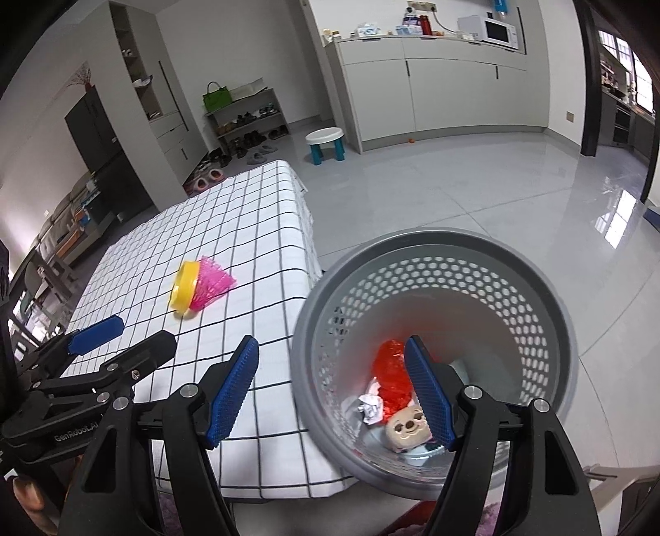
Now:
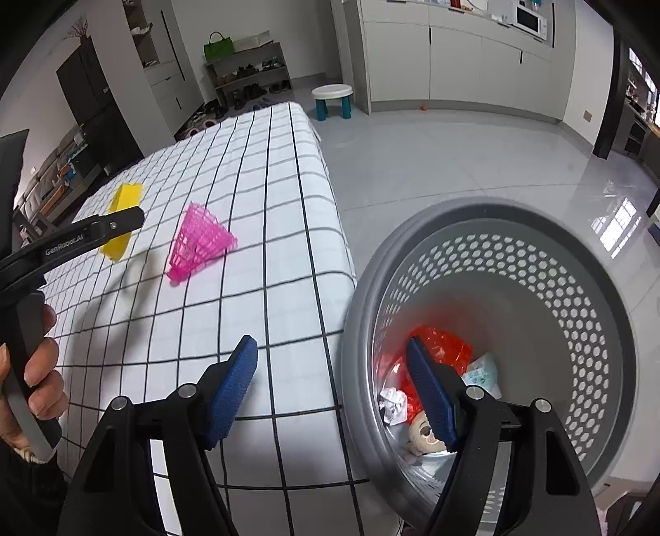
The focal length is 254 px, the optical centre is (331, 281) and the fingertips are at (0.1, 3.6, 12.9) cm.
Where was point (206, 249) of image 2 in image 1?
[214, 288]
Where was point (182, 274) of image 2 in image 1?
[199, 306]
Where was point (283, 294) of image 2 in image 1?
[264, 314]
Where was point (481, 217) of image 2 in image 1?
[420, 243]
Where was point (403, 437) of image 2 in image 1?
[384, 436]
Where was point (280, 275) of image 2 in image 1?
[263, 302]
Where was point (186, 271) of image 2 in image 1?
[201, 303]
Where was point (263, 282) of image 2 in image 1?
[252, 307]
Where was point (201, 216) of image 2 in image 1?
[210, 265]
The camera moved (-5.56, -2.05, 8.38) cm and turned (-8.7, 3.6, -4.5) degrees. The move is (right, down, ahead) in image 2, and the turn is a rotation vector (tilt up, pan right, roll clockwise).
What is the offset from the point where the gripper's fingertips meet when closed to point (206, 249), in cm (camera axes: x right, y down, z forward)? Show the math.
In image 1: (214, 288)
Lens distortion: too large to triangulate
Depth by eye: about 19.7 cm
Right of the camera: about -10.7 cm
Down from the camera: about -2.7 cm
From the fingertips = (right, down, depth) - fingertips = (-10.7, -2.7, 19.7) - (0.1, 3.6, 12.9) = (-10.8, -6.3, 6.8) cm
Is that point where the fingertips would close? no
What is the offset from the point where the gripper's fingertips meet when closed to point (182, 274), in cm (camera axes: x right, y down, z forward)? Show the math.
In image 1: (199, 306)
Lens distortion: too large to triangulate
Depth by eye: about 20.0 cm
Right of the camera: about -13.3 cm
Down from the camera: about -0.6 cm
From the fingertips = (right, down, depth) - fingertips = (-13.3, -0.6, 20.0) - (0.1, 3.6, 12.9) = (-13.4, -4.2, 7.1) cm
Is that point where the fingertips would close? no
